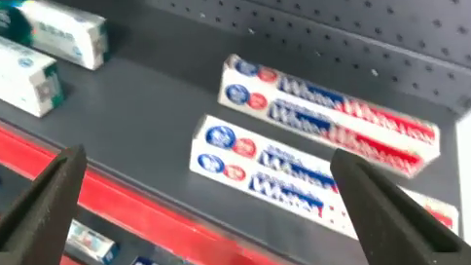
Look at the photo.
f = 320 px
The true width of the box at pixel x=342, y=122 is 2 inches.
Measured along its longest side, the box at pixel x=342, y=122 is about 8 inches.
